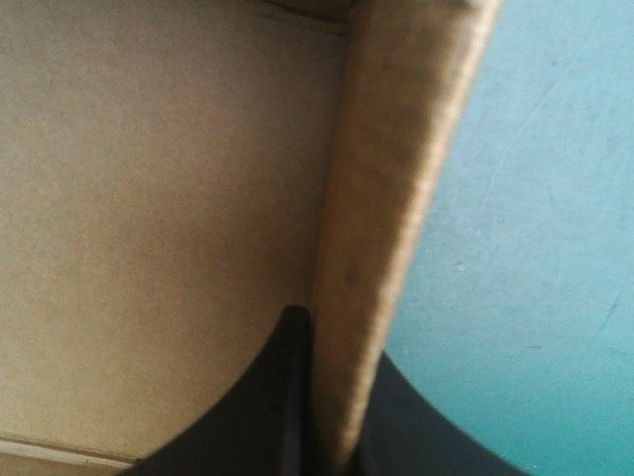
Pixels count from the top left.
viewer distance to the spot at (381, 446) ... 0.066 m
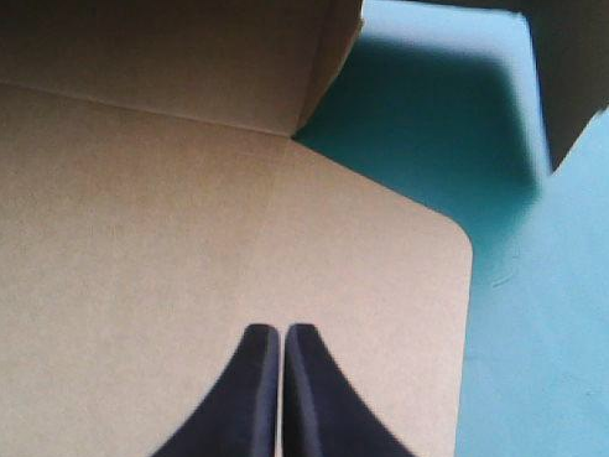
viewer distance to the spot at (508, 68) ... 0.297 m
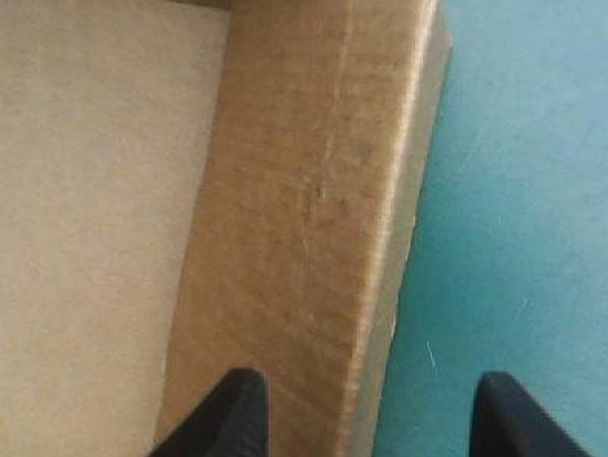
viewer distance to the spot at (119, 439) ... 0.272 m
